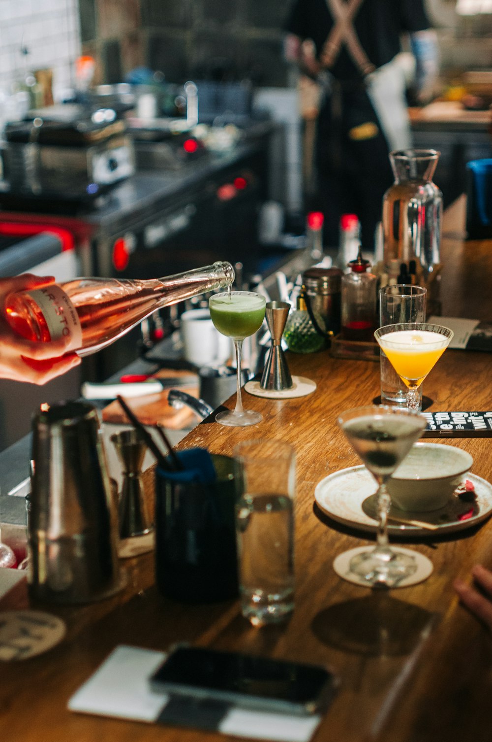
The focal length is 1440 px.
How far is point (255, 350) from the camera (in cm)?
215.1
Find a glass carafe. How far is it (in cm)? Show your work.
Position in the image: (414, 210)
Edges: (414, 149), (424, 272)
Size in the image = sqrt((424 - 414)^2 + (272 - 149)^2) = 123 px
True size ≈ 18.5 cm
Depth = focal length * true size / size in the image = 1440 * 18.5 / 123 = 216.6 cm
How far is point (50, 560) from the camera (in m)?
1.26
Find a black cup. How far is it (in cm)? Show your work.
Position in the image: (197, 535)
Edges: (193, 602), (212, 455)
Size in the image = sqrt((212 - 193)^2 + (602 - 455)^2) = 148 px
True size ≈ 12.9 cm
Depth = focal length * true size / size in the image = 1440 * 12.9 / 148 = 125.5 cm
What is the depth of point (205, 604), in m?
1.26
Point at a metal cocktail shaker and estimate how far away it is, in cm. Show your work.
Position in the image: (70, 508)
Edges: (66, 403), (75, 602)
Size in the image = sqrt((75 - 66)^2 + (602 - 403)^2) = 199 px
True size ≈ 17.3 cm
Depth = focal length * true size / size in the image = 1440 * 17.3 / 199 = 125.2 cm
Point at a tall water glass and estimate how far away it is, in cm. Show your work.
Position in the image: (266, 530)
Edges: (266, 440), (266, 623)
Size in the image = 623 - 440 = 183 px
True size ≈ 15.6 cm
Depth = focal length * true size / size in the image = 1440 * 15.6 / 183 = 122.8 cm
